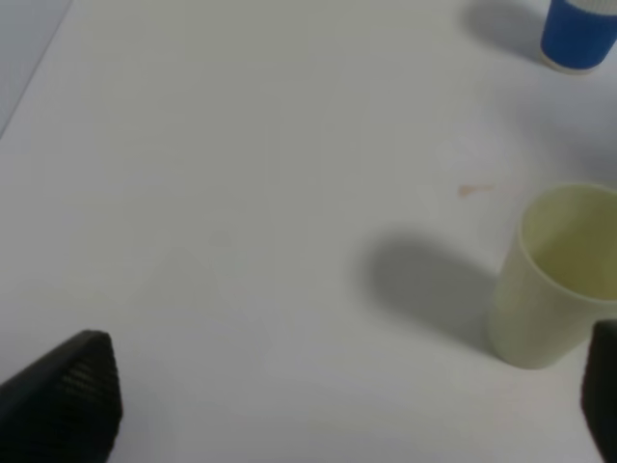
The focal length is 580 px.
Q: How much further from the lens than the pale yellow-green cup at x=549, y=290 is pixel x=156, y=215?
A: 14.4 cm.
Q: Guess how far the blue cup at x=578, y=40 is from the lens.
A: 50.9 cm.
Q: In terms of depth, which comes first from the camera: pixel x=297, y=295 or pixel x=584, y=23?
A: Pixel x=297, y=295.
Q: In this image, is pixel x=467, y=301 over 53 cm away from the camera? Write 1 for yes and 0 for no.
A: 0
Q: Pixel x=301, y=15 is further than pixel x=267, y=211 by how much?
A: 17.0 cm.
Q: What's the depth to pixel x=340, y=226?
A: 42.0 cm.
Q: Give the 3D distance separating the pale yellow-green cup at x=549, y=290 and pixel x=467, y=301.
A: 10.1 cm.
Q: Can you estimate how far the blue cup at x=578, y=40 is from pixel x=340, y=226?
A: 27.8 cm.
